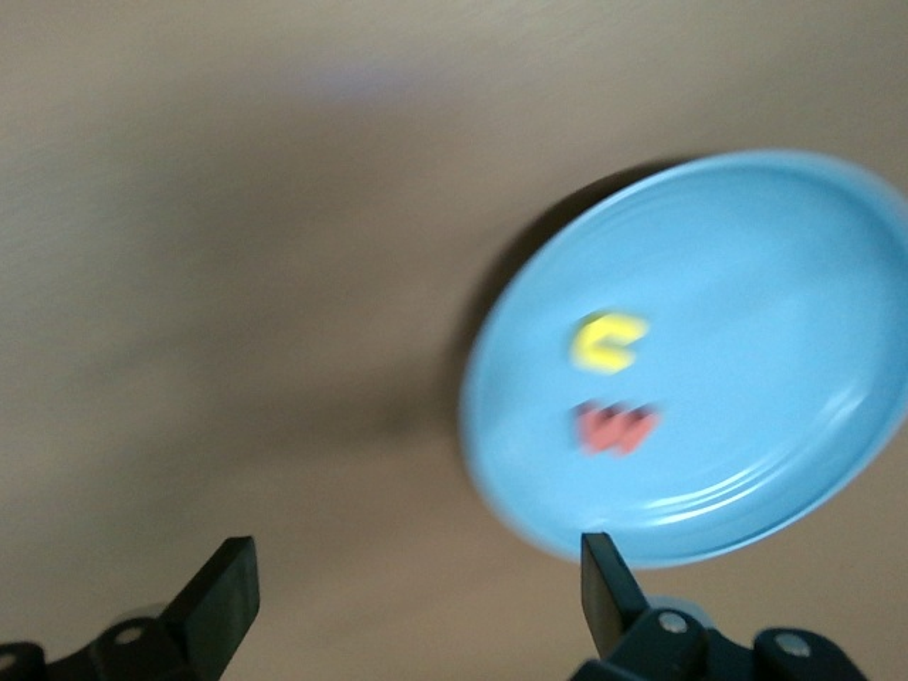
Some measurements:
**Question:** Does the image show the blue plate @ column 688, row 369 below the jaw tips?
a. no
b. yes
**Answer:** a

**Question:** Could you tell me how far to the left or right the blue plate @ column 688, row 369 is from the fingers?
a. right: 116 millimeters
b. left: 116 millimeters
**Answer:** a

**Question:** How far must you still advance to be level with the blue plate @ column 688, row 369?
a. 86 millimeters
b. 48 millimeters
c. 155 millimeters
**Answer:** a

